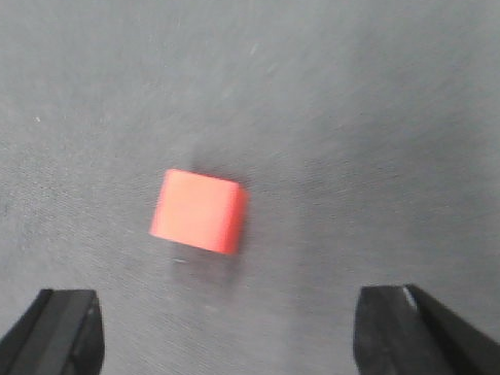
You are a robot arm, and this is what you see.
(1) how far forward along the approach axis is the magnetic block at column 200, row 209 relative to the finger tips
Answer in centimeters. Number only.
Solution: 12.9
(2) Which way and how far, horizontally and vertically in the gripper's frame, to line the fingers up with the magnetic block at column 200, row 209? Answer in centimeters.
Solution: left: 1.0 and down: 3.3
